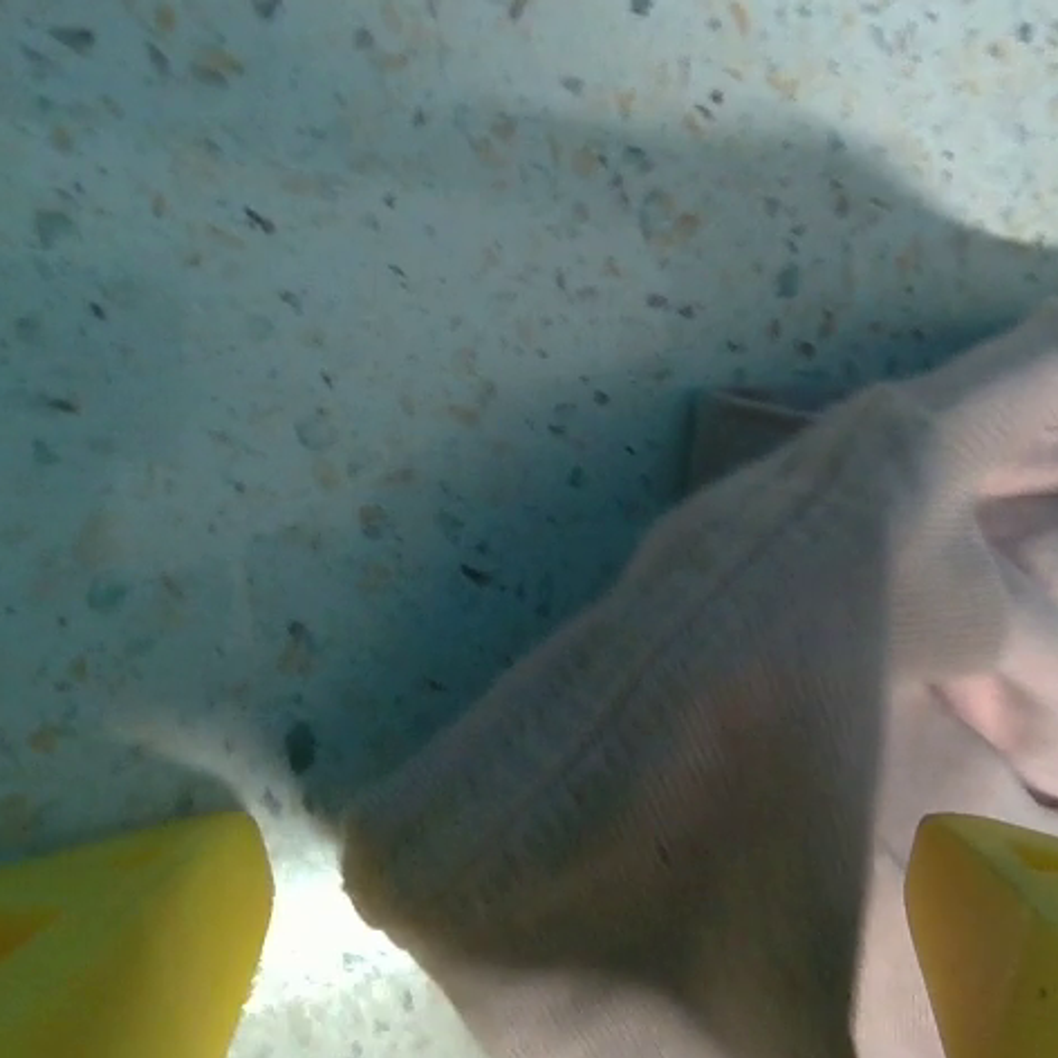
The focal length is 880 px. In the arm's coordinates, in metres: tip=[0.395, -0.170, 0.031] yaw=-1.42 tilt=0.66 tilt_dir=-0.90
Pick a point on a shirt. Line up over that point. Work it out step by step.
Shirt: at (749, 673)
Where the gripper would land: (581, 857)
Gap right in the picture ≈ 0.009 m
Gap up in the picture ≈ 0.023 m
Picture right, in the arm's axes = (cos(yaw), sin(yaw)) = (cos(-1.42), sin(-1.42)) = (0.150, -0.989)
Picture up, in the arm's axes = (-sin(yaw), cos(yaw)) = (0.989, 0.150)
Move = gap right × picture right + gap up × picture up = 0.009 × (0.150, -0.989) + 0.023 × (0.989, 0.150) = (0.024, -0.005) m
Target = tip + move = (0.395, -0.170) + (0.024, -0.005) = (0.419, -0.175) m
Length of the move = √(0.024² + (-0.005)²) = 0.025 m
Already lined up (within 0.02 m)? 0.025 ≥ 0.02, so no
